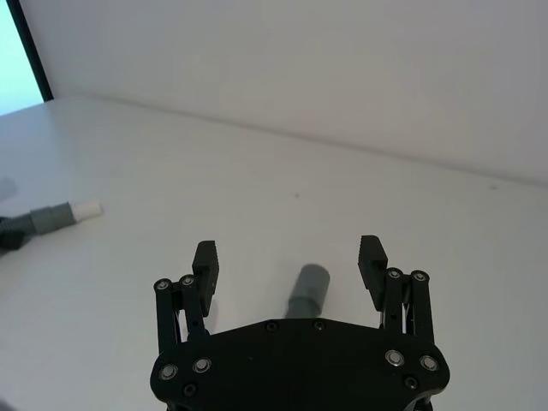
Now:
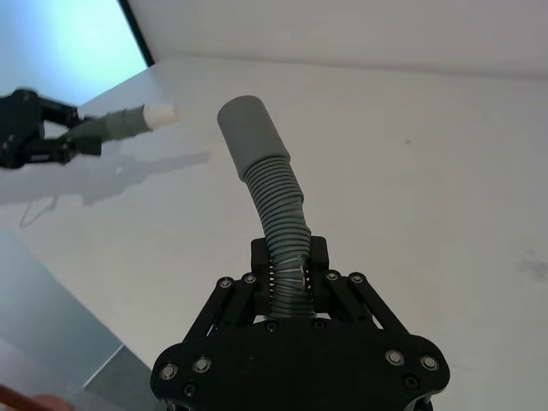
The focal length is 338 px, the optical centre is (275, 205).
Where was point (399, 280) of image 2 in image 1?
hidden
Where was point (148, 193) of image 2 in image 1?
hidden
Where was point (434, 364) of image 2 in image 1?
on the gripper
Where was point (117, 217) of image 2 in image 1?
out of view
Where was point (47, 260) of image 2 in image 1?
out of view
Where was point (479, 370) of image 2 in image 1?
hidden
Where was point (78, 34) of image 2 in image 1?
out of view
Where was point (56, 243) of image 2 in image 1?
out of view
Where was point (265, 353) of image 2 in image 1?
on the gripper
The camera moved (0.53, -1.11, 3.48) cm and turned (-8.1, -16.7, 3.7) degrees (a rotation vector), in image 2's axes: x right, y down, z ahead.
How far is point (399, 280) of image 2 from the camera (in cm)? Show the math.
In image 1: hidden, so can't triangulate
Estimated depth: about 30.3 cm
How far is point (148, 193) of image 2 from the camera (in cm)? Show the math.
In image 1: hidden, so can't triangulate
Estimated depth: about 46.0 cm
